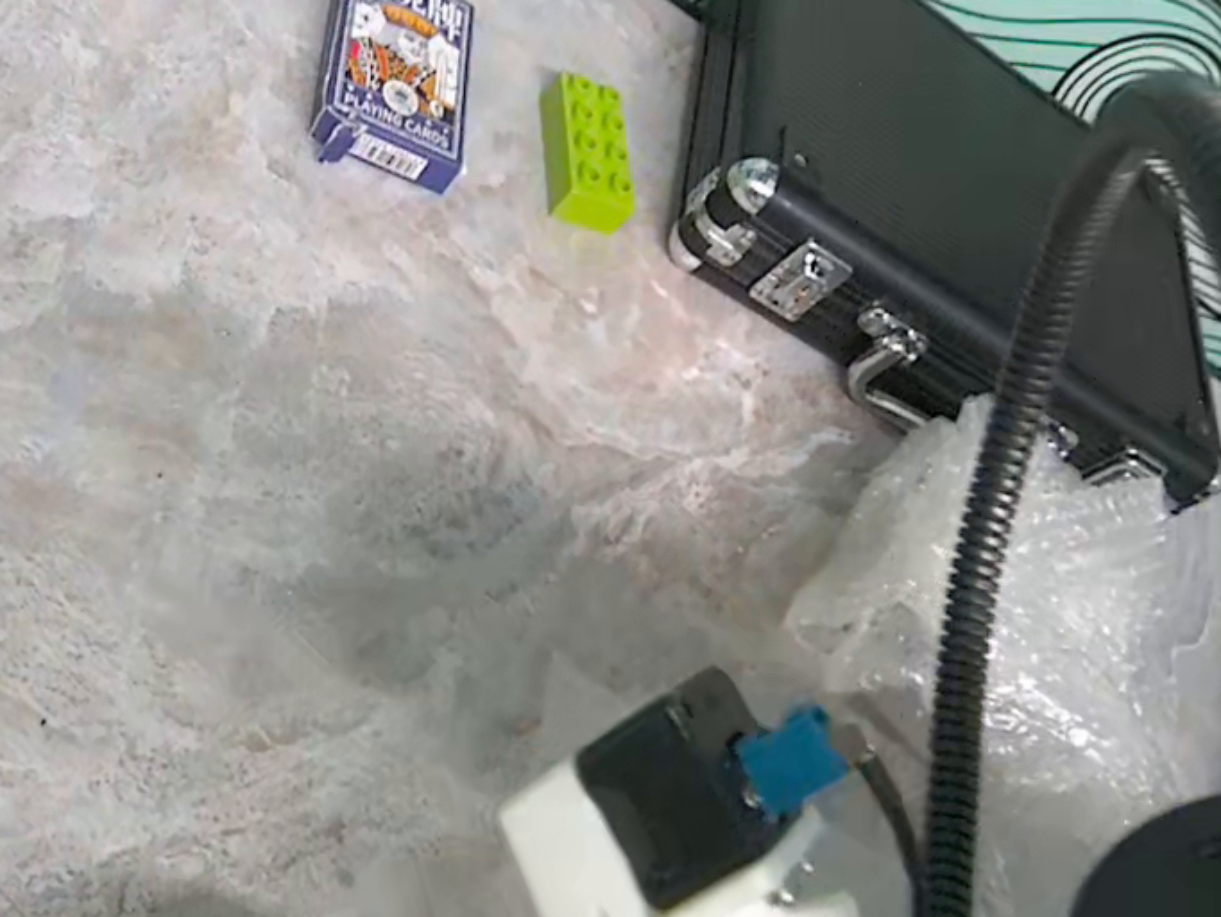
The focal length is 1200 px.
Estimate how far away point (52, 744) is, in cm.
33.4
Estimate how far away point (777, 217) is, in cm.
50.4
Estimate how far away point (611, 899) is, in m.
0.22
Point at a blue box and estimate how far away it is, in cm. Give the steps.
Pixel: (400, 49)
Endpoints: (324, 59), (466, 82)
Span in pixels = √((466 − 324)² + (82 − 59)²) = 144 px
Actual span ≈ 6.0 cm
Distance = focal length × actual span / span in pixels = 1200 × 6.0 / 144 = 50.0 cm
